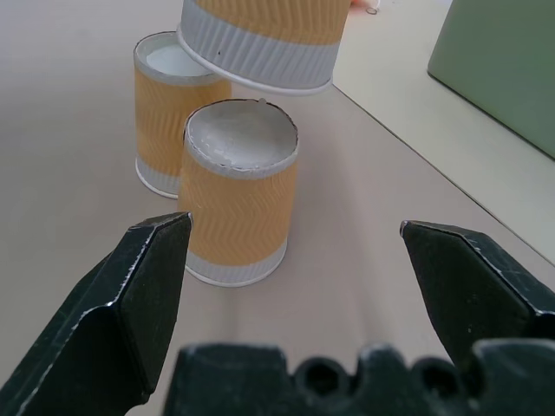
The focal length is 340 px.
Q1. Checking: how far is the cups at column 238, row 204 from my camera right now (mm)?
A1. 158 millimetres

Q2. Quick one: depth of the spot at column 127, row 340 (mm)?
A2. 61 millimetres

